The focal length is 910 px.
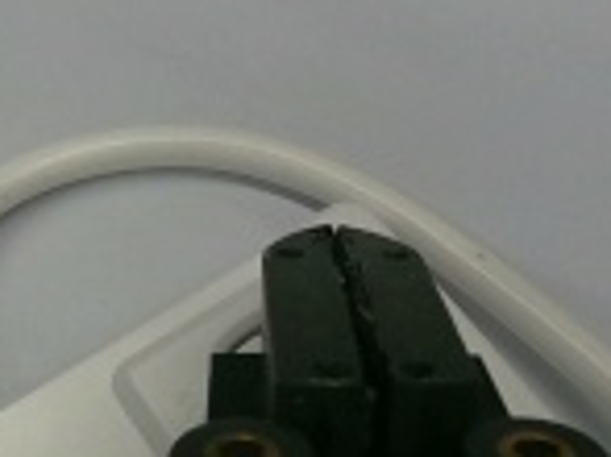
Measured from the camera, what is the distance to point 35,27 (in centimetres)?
16.6

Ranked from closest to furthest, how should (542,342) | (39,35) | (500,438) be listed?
(500,438) < (542,342) < (39,35)

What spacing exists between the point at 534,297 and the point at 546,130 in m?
0.04

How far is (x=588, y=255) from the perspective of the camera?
0.503ft

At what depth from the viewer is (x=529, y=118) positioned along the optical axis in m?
0.17

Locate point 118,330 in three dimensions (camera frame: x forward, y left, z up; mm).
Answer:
(137, 29, -16)

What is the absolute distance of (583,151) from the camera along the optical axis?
6.47 inches

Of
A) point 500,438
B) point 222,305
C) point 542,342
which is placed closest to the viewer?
point 500,438

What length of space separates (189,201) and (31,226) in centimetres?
2.6

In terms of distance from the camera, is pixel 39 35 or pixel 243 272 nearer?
pixel 243 272

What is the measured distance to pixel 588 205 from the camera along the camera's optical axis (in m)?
0.16

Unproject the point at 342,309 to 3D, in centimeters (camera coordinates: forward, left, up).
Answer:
(8.9, -0.4, -0.8)

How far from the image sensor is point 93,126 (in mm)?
156

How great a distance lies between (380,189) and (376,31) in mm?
39

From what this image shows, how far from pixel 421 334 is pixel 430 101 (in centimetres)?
9.0

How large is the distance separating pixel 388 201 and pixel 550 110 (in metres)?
0.04

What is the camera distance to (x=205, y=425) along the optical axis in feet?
0.24

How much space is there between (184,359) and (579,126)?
9.7 cm

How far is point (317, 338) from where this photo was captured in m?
0.08

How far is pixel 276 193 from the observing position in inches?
5.98

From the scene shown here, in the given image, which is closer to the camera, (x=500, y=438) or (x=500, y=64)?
(x=500, y=438)

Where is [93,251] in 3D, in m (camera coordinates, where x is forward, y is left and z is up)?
(0.143, 0.034, -0.004)
